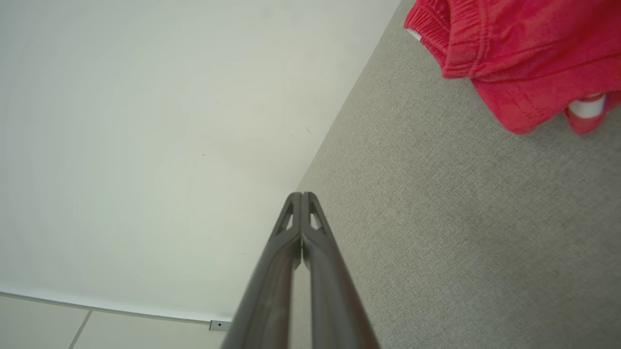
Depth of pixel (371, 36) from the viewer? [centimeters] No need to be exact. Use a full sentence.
Seen from the camera, pixel (371, 36) lies at a depth of 52 centimeters.
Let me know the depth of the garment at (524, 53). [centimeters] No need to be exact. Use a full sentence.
Looking through the camera, the garment at (524, 53) is about 11 centimeters away.
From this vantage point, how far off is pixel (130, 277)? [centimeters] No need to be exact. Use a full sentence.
The distance from the camera to pixel (130, 277) is 90 centimeters.
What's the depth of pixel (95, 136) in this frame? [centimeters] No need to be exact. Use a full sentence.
The estimated depth of pixel (95, 136) from the camera is 58 centimeters.
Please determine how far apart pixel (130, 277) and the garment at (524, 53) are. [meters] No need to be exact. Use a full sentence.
The straight-line distance between pixel (130, 277) and the garment at (524, 53) is 1.20 meters.
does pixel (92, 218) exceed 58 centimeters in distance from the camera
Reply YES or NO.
YES
